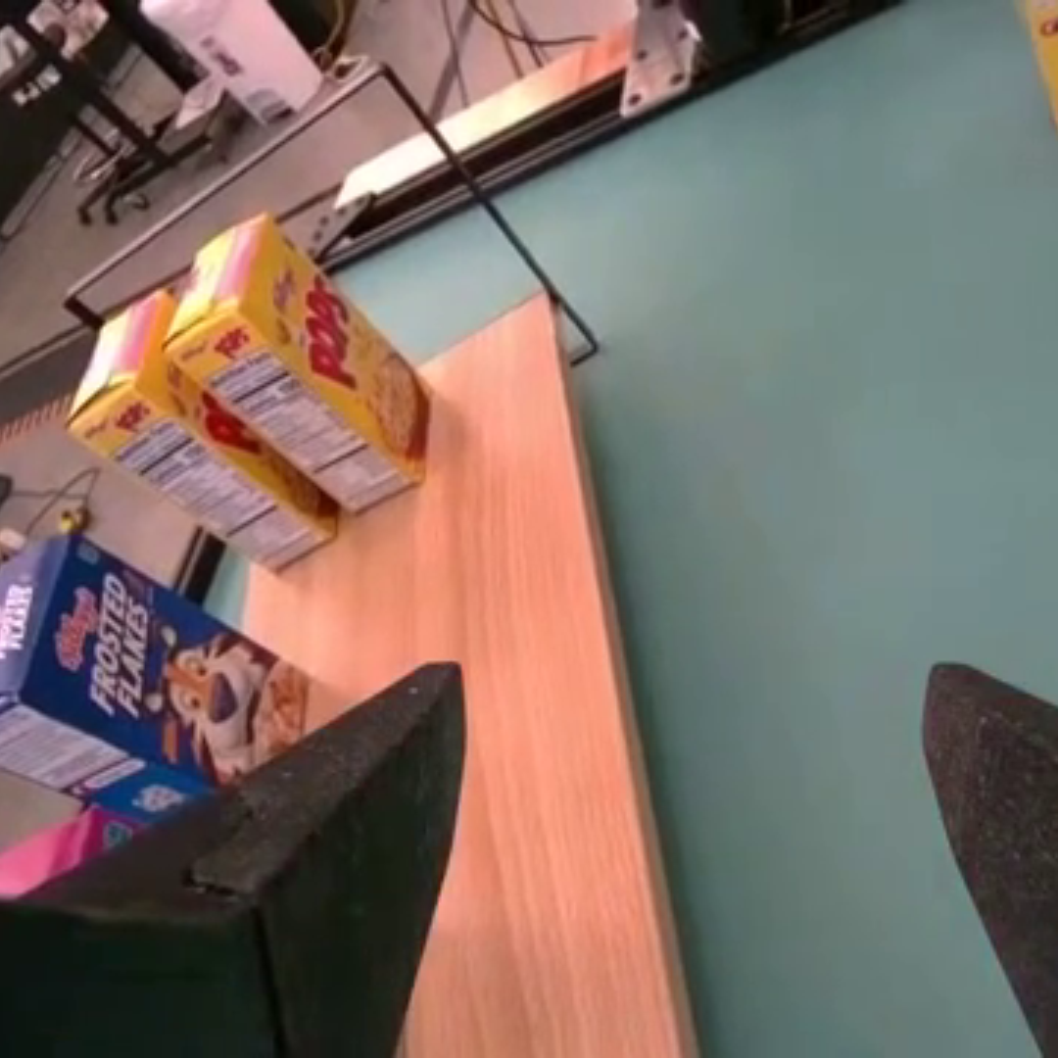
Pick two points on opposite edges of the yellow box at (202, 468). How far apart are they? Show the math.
Actual size ≈ 12.9 cm
Endpoints: (101, 339), (278, 566)
Size in pixels = √((278 − 101)² + (566 − 339)²) = 288 px
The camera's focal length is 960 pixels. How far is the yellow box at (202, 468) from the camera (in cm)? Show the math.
Distance from the camera = focal length × actual size ÷ size in pixels = 960 × 12.9 ÷ 288 = 43.0 cm
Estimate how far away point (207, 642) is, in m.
0.371
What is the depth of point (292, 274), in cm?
41.6
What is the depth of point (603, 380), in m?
0.495
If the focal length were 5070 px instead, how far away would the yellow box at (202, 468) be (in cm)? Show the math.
Distance from the camera = focal length × actual size ÷ size in pixels = 5070 × 12.9 ÷ 288 = 227.1 cm
